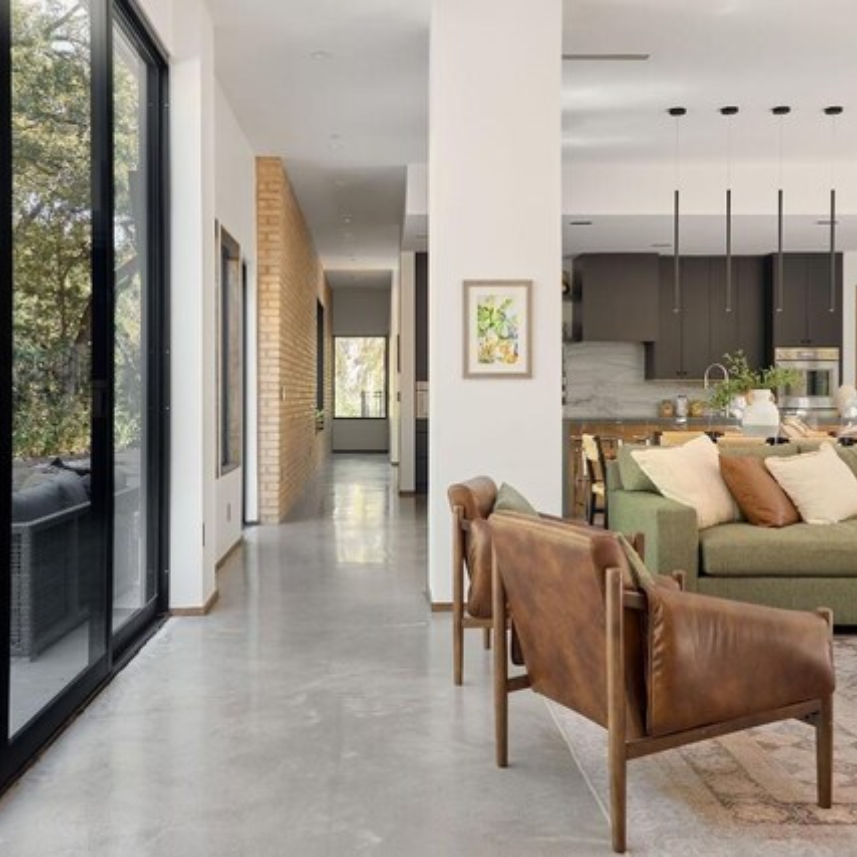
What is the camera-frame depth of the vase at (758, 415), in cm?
658.2
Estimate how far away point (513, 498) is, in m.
3.57
